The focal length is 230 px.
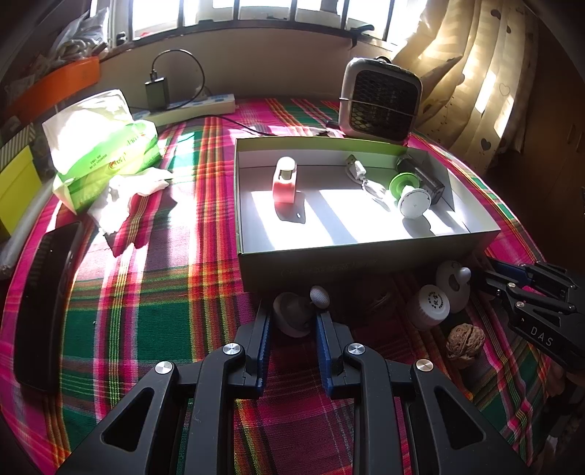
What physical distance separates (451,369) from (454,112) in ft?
2.680

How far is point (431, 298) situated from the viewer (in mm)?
122

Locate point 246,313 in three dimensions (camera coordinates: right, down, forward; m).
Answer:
(-0.027, 0.038, 0.127)

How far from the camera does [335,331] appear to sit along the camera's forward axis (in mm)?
89

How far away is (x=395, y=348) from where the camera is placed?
118 millimetres

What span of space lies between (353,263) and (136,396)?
0.405 ft

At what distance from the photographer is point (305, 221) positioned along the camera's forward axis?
0.581ft

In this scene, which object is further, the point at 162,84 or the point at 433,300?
the point at 162,84

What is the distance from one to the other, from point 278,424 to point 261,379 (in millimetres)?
48

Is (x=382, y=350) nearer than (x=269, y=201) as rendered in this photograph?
Yes

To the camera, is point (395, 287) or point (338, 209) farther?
point (338, 209)

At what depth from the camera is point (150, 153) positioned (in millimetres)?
210

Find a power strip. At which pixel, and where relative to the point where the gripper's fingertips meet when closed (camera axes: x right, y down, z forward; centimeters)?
[194, 106], offset (-17.9, -29.6, 19.5)

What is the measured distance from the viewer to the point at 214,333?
11.8 cm

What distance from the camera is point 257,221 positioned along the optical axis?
0.171m

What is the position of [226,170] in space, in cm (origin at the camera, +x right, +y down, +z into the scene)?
(-6.9, -8.2, 22.0)

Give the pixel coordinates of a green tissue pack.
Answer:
(106,146)

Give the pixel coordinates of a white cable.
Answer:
(357, 170)

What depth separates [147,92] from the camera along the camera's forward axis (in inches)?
11.11

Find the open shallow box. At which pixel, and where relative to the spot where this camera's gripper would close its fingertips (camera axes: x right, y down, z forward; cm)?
(366, 258), offset (4.4, -2.9, -0.4)
